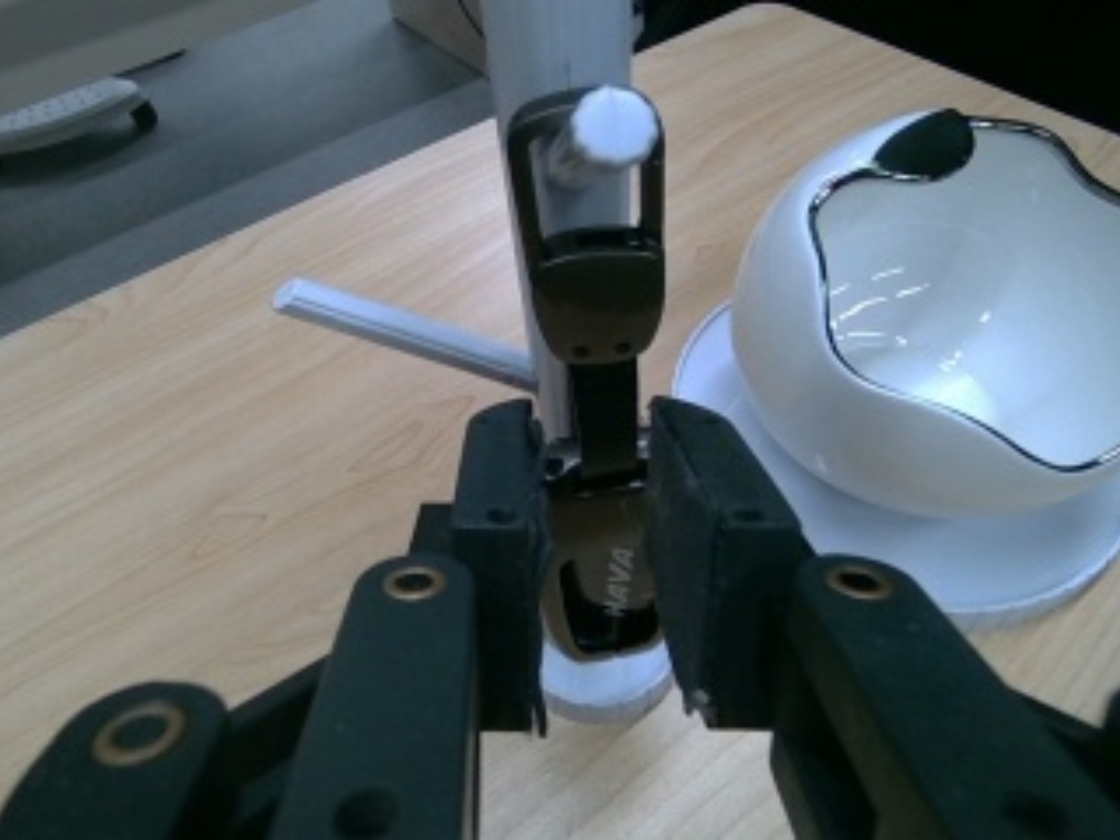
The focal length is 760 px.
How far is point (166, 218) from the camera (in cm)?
145.5
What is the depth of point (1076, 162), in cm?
25.1
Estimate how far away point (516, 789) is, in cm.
23.2
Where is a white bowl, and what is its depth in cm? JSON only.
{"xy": [960, 309], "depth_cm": 28.7}
